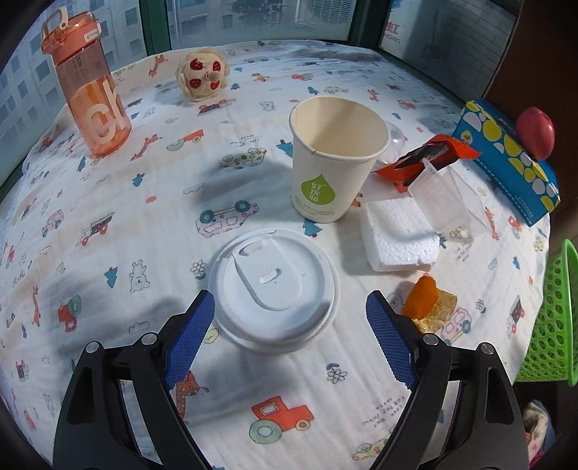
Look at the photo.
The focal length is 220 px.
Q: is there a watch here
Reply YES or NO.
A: NO.
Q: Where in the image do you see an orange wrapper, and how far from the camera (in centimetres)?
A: (423, 159), 14.6 cm
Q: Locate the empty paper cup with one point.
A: (336, 159)
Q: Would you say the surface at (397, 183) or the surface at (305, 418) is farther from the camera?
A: The surface at (397, 183).
